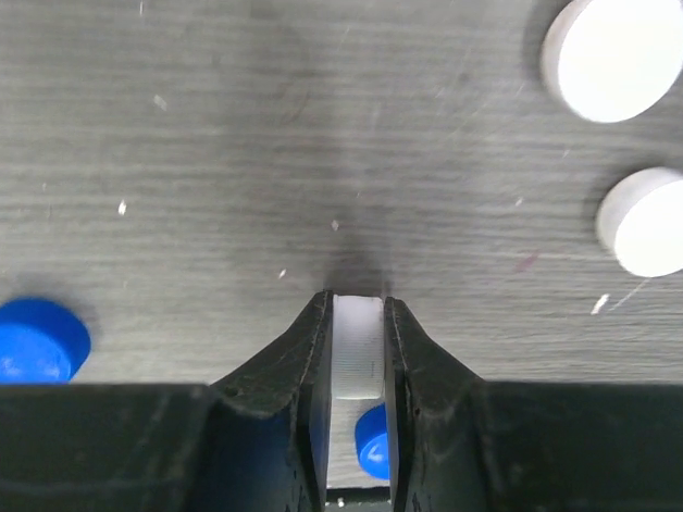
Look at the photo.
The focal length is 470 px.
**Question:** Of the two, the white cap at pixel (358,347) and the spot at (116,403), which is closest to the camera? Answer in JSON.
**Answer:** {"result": "spot at (116,403)"}

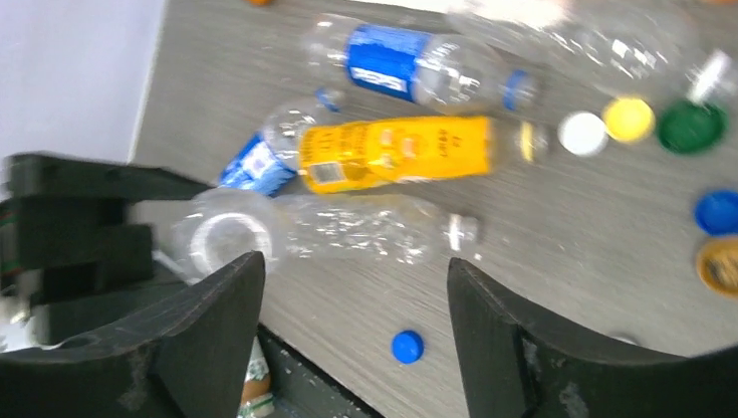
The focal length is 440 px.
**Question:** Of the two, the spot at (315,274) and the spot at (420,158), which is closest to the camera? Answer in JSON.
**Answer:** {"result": "spot at (420,158)"}

